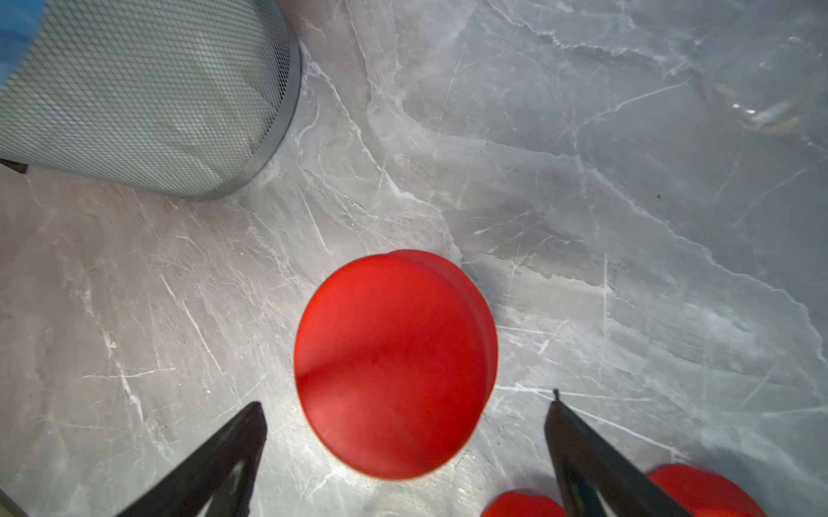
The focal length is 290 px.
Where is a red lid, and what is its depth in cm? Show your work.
Pixel: (395, 358)
Edges: (302, 317), (485, 404)
Span in pixels = sqrt((485 - 302)^2 + (404 - 317)^2) = 203 px
True span: about 6.3 cm
Depth = focal length * true span / span in pixels = 290 * 6.3 / 203 = 9.0 cm
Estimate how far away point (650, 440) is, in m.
0.177
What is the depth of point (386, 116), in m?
0.248
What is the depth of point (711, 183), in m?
0.182
